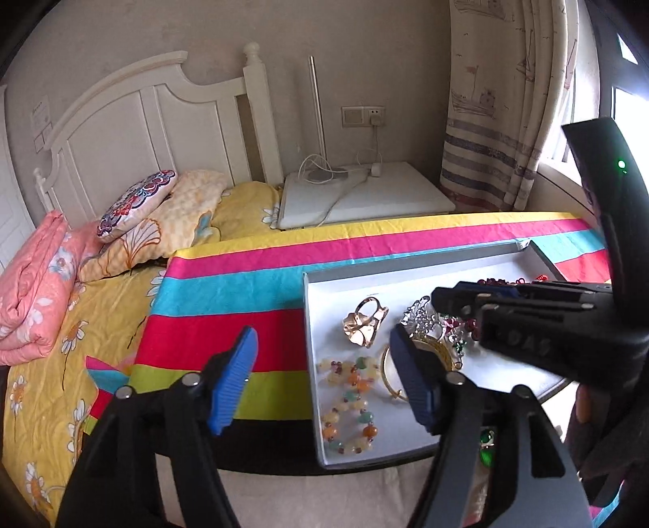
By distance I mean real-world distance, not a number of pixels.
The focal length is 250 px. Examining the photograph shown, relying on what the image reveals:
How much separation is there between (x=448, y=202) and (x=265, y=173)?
0.68 meters

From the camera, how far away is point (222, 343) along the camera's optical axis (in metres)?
0.22

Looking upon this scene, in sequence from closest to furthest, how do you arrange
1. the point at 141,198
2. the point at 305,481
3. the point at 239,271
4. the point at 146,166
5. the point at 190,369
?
the point at 305,481 < the point at 190,369 < the point at 239,271 < the point at 141,198 < the point at 146,166

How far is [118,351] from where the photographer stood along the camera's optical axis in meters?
0.39

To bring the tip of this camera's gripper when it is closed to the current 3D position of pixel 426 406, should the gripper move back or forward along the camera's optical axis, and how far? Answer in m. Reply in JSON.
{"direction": "back", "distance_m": 0.066}

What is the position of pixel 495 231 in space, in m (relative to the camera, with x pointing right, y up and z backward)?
(0.260, 0.054, -0.311)

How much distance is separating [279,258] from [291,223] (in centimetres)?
38.4

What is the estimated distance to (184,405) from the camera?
0.198 feet

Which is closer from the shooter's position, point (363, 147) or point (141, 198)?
point (141, 198)

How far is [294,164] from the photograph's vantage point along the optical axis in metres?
0.95

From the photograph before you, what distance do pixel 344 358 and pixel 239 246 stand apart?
22.4cm

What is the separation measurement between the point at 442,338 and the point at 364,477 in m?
0.13

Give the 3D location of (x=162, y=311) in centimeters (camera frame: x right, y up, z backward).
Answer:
(-19.3, -5.3, -25.3)

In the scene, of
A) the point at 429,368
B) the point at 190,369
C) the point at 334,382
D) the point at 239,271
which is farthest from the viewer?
the point at 239,271

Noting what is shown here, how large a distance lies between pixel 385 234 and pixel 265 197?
0.60 meters

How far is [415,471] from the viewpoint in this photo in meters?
0.12

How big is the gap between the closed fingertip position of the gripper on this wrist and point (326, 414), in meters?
0.08

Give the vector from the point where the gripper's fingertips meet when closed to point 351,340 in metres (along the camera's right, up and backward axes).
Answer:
(0.023, -0.026, -0.069)

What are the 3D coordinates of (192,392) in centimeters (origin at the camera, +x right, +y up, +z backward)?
(-4.4, -4.2, -6.8)

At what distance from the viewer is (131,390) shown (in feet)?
0.20

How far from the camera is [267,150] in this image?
0.86 metres

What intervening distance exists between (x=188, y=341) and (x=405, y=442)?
0.22 meters

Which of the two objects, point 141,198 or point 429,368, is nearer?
point 429,368

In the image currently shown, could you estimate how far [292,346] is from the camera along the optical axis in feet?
0.70

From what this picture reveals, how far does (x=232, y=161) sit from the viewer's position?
2.902 ft

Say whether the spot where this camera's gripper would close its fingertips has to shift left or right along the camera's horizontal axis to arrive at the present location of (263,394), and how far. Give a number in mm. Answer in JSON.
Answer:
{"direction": "left", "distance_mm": 48}

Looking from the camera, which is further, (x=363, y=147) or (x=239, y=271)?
(x=363, y=147)
